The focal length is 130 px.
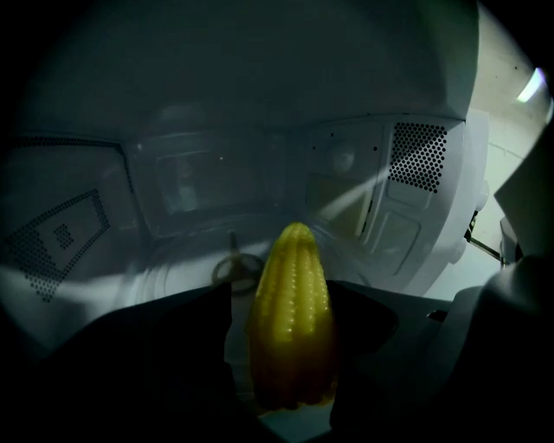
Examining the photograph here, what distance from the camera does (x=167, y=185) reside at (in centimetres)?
18.3

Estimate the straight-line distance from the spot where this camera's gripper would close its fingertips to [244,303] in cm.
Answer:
4.9

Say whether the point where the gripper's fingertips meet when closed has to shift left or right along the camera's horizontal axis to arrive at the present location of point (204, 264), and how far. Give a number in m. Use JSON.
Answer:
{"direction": "left", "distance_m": 0.101}

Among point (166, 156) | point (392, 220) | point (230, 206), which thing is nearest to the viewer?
point (392, 220)

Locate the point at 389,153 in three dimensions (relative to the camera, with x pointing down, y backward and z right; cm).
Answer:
(-6.5, -9.6, 10.6)

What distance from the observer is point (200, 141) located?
0.603 feet

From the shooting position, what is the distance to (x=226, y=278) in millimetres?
134

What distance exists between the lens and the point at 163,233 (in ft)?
0.637

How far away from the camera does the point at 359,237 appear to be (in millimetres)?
148

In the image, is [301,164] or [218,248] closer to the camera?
[218,248]

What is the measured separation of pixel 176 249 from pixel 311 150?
25.8 centimetres

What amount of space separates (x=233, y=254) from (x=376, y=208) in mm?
183

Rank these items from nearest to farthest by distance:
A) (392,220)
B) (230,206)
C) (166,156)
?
(392,220) → (166,156) → (230,206)

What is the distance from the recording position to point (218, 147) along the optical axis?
20.3cm

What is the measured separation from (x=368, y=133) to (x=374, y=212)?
0.086 m

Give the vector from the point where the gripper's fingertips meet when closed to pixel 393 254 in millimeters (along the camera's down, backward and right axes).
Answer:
(-17, -2, 115)

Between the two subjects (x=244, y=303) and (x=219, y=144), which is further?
(x=219, y=144)

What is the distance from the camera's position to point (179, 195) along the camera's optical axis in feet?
0.654

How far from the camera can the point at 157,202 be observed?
180 mm

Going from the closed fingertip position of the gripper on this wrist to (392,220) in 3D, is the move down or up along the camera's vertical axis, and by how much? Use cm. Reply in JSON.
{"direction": "up", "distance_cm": 5.4}

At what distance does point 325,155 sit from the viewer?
167 millimetres

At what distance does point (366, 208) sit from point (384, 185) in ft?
0.107

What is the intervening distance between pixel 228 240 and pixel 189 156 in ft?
0.524

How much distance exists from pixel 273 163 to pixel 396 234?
0.244 meters

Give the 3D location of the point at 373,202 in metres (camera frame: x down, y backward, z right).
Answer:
(-0.021, -0.124, 0.103)

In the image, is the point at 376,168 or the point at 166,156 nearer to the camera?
the point at 376,168

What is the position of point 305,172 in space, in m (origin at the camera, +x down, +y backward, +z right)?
(-0.083, -0.214, 0.047)
